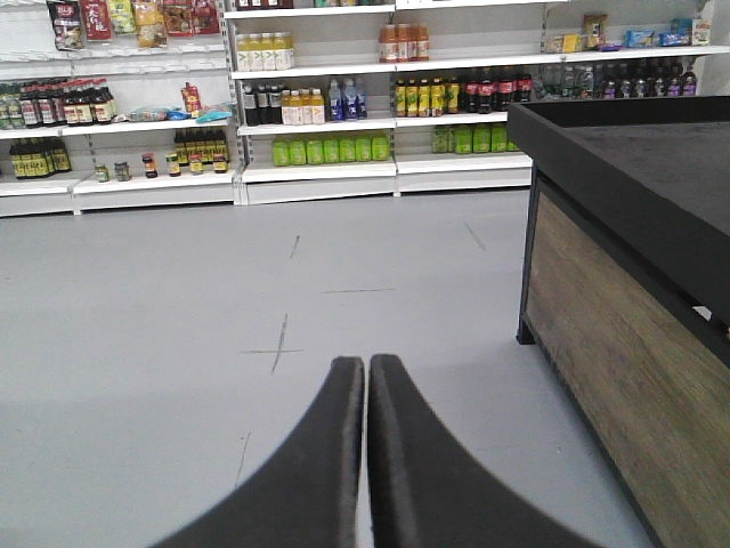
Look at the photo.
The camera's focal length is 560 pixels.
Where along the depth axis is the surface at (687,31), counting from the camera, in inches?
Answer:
Somewhere near 125.2 in.
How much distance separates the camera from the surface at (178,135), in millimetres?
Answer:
Looks like 3398 mm.
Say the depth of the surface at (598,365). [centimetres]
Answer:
The depth is 124.0 cm.
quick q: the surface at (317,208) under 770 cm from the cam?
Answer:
Yes
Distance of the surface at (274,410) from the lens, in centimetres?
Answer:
Estimated at 157.0 cm.
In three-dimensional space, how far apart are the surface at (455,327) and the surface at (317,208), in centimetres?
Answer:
Straight line: 144.0 cm.
